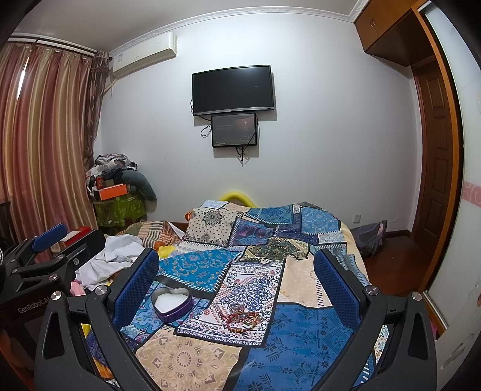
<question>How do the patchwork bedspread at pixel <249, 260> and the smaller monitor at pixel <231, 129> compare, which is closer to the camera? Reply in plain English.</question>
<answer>Of the patchwork bedspread at pixel <249, 260> and the smaller monitor at pixel <231, 129>, the one in front from the camera's view is the patchwork bedspread.</answer>
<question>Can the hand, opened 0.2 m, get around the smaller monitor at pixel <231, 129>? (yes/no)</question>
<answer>no</answer>
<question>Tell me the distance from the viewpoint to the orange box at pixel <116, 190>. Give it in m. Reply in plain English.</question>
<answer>In this image, the depth of the orange box at pixel <116, 190> is roughly 1.46 m.</answer>
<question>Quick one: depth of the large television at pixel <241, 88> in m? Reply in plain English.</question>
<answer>The large television at pixel <241, 88> lies at roughly 1.43 m from the camera.</answer>
